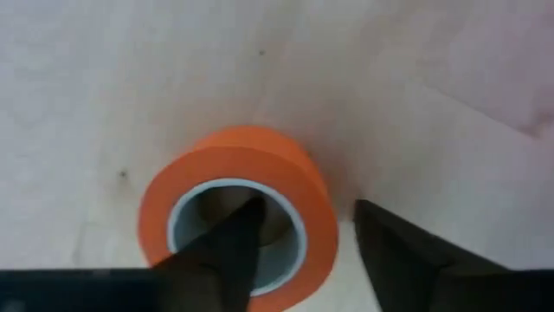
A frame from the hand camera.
Q: In this photo, does the orange tape roll near x=319, y=230 lie less than 50 millimetres from the point the shot was taken from? (yes/no)
A: No
Q: Tell me how far into the scene the spot at x=315, y=165 sits, measured from the camera. In millimetres, please. Use a full sentence.
A: The spot at x=315, y=165 appears at a camera distance of 92 millimetres.
Q: Does the spot at x=376, y=153 sit beyond the 60 millimetres mark from the camera? (yes/no)
A: Yes
